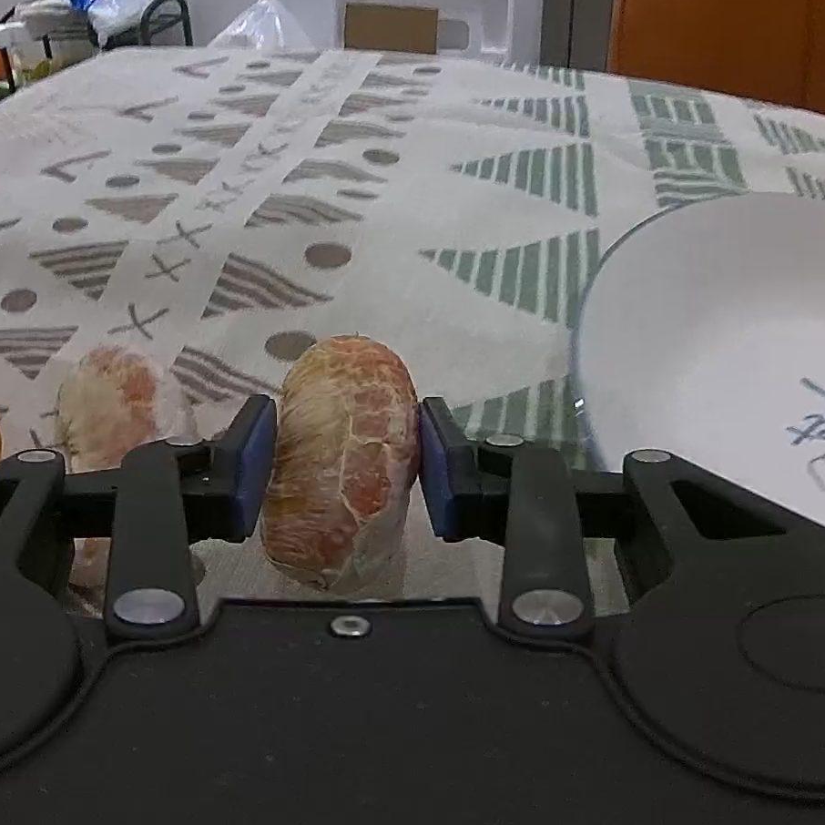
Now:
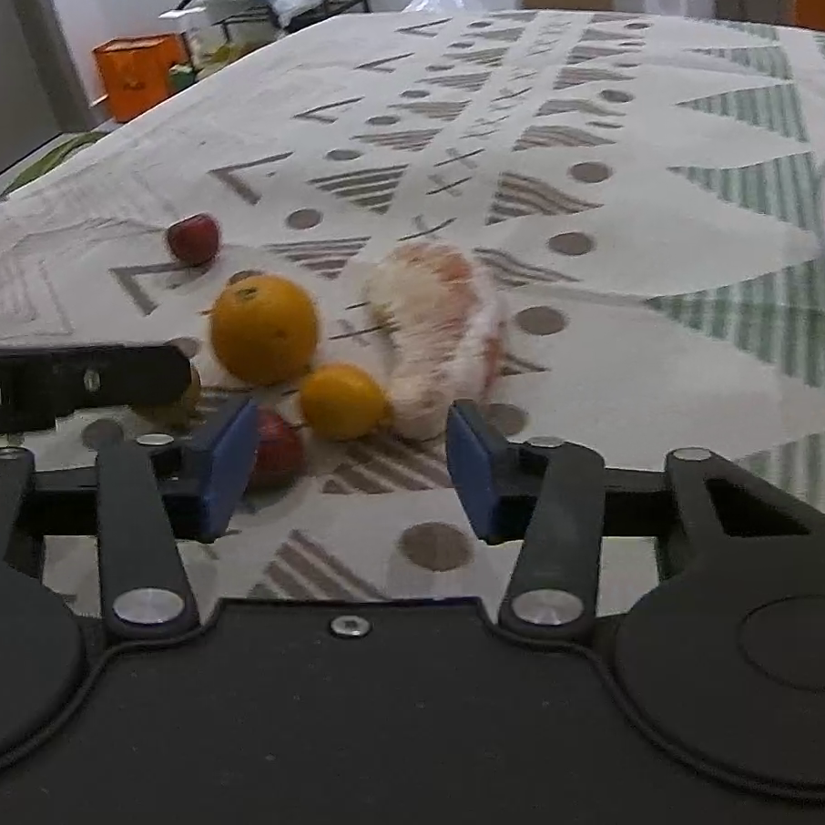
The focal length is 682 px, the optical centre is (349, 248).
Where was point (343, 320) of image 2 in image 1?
[34, 430]
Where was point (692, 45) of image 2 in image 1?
[482, 95]
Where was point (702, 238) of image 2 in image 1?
[445, 343]
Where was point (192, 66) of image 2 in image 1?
[11, 82]
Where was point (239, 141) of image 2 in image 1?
out of view
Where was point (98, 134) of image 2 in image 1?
out of view
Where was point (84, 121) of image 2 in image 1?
out of view
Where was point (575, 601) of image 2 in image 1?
on the gripper
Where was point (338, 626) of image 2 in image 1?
on the gripper
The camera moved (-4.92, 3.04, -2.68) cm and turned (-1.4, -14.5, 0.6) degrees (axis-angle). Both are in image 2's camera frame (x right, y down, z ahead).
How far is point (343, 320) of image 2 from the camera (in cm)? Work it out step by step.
Same point in image 1: (34, 430)
Lens distortion: too large to triangulate
Depth by eye: about 25.7 cm
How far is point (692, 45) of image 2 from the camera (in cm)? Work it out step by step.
Same point in image 1: (482, 95)
Lens distortion: too large to triangulate
Depth by eye: about 40.4 cm
